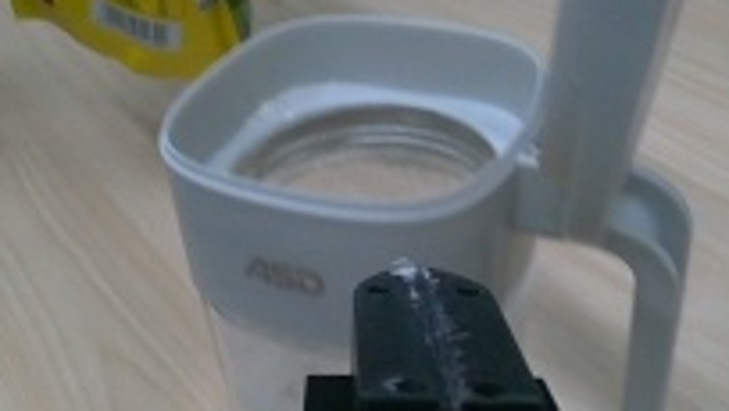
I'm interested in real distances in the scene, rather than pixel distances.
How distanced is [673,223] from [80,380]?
0.599ft

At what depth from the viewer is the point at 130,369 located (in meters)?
0.24

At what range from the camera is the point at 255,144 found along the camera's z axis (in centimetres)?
19.2

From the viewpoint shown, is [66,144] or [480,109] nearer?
[480,109]

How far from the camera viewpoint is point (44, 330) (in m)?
0.26

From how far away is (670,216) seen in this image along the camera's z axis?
15.7 centimetres

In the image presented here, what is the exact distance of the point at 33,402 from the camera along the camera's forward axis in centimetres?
23.6

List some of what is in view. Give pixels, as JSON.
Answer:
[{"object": "container", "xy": [369, 201]}]

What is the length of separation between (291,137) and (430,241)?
0.235ft

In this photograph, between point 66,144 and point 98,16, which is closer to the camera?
point 98,16

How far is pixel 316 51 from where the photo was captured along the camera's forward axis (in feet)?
0.64

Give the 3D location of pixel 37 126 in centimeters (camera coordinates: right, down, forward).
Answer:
(-15.9, -3.8, 37.6)

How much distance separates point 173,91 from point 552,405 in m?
0.34

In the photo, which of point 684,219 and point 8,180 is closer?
point 684,219

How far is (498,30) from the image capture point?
42.5 centimetres

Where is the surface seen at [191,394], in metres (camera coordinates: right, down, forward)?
(-0.054, 0.059, 0.235)

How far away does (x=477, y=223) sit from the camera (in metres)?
0.14

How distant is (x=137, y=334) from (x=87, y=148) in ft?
0.43
